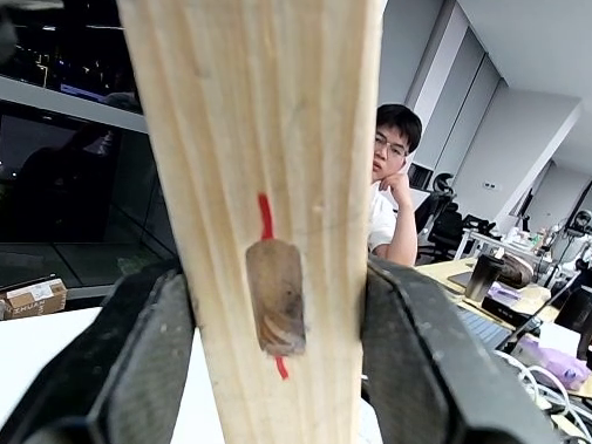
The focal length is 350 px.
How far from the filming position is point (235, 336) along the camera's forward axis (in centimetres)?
8.5

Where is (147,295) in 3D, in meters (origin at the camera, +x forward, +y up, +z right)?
(0.070, -0.015, -0.030)

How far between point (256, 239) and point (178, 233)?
0.02 meters

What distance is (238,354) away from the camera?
8.7 cm

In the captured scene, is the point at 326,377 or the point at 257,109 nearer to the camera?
the point at 257,109

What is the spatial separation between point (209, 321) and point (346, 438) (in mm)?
55

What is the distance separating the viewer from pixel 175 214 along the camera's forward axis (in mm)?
72

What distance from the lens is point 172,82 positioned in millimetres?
64

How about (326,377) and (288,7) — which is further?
(326,377)

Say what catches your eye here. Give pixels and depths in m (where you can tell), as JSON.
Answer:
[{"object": "cardboard box", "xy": [27, 296]}, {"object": "wooden leg", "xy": [257, 113], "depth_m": 0.066}]

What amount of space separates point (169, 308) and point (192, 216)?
0.78 inches

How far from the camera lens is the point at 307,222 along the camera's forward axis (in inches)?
2.90

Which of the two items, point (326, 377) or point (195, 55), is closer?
point (195, 55)

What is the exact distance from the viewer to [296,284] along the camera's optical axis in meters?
0.08

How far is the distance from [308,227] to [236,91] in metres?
0.03

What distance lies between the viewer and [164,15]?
6.1 centimetres

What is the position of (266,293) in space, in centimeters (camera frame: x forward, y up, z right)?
(8.0, -1.6, -0.7)

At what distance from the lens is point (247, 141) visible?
0.07m
